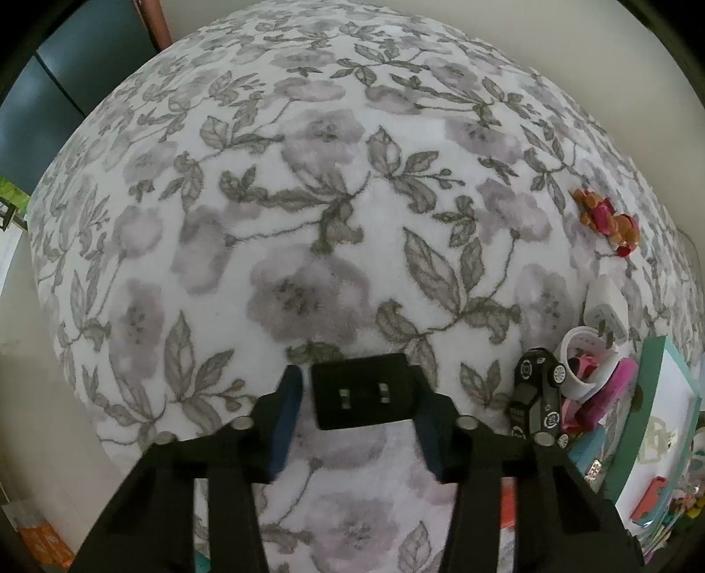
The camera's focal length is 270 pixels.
depth to point 393,440:
0.139 m
depth to point 208,433:
0.136 m
depth to point 202,354:
0.145 m
depth to point 219,348:
0.146 m
depth to point 515,409:
0.132 m
depth to point 378,396:
0.095 m
camera range to point 168,254:
0.157 m
d(point 515,409, point 393,440):
0.076 m
